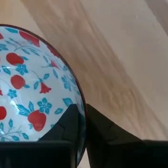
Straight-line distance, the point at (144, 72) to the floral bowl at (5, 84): one hundred twenty-eight millimetres.
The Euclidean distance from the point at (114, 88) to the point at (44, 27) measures ninety millimetres.
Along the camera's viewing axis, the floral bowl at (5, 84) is one hundred thirty-five millimetres out.
